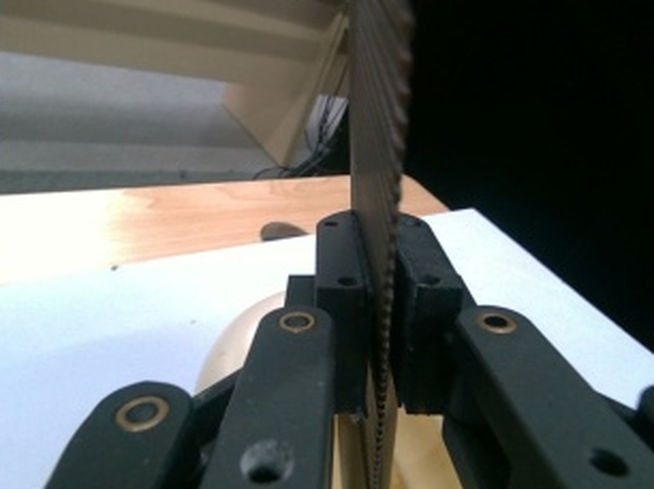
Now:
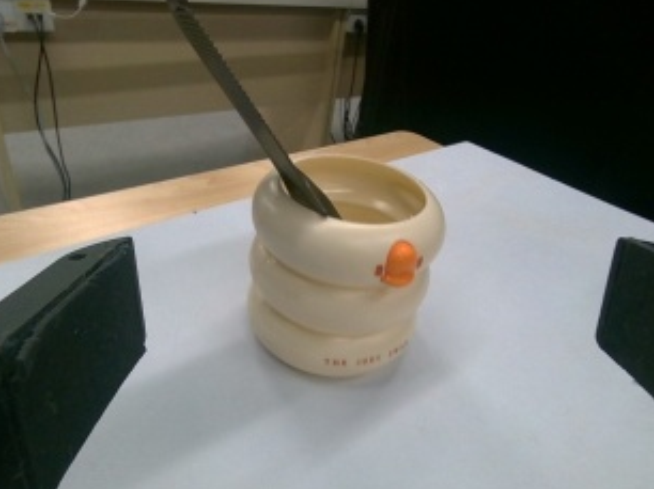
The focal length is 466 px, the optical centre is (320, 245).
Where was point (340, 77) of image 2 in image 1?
[329, 74]
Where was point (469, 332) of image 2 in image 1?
out of view
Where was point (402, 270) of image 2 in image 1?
out of view
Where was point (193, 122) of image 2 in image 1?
[160, 79]
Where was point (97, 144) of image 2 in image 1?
[44, 76]
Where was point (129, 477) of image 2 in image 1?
out of view
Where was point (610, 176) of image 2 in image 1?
[582, 252]
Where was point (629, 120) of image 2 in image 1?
[615, 202]
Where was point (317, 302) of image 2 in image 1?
out of view
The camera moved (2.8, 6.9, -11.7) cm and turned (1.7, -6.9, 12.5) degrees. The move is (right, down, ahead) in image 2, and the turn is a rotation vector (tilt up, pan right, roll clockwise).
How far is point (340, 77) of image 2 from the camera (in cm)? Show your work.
In image 1: (329, 74)
Lens distortion: small
With the camera's turn undone = (329, 74) rotated by (-1.7, 6.9, -12.5) degrees = (349, 85)
Shift in x = 349 - 340 = 9 px, too small to triangulate
Depth by eye ≈ 184.3 cm
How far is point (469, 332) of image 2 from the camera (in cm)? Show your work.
In image 1: out of view, so can't triangulate
Depth by eye ≈ 30.9 cm
